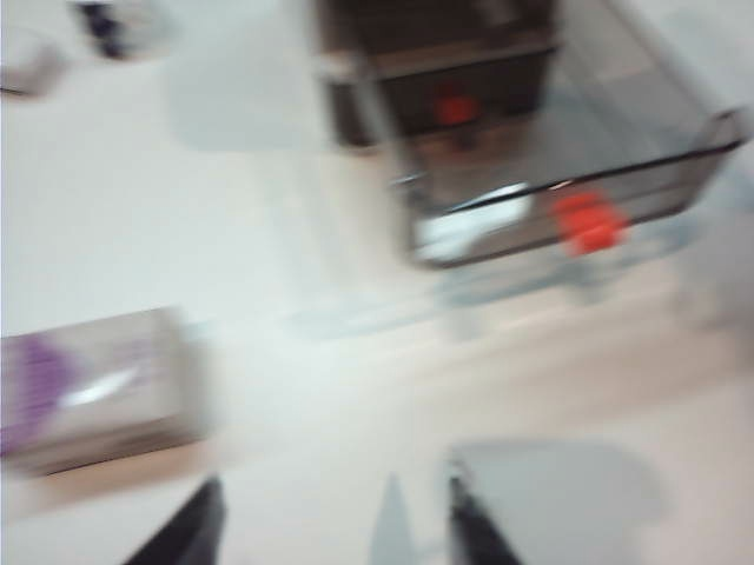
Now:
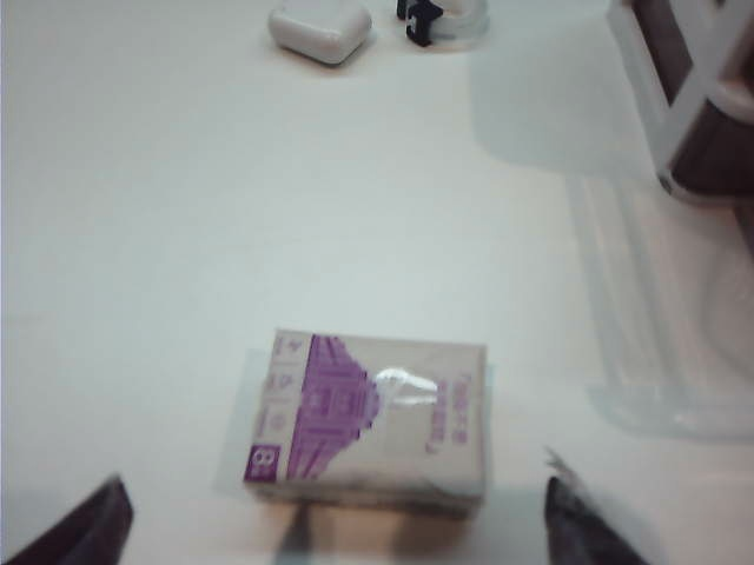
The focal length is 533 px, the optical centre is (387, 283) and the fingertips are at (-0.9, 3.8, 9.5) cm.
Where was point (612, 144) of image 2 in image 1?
[290, 118]
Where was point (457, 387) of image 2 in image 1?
[131, 345]
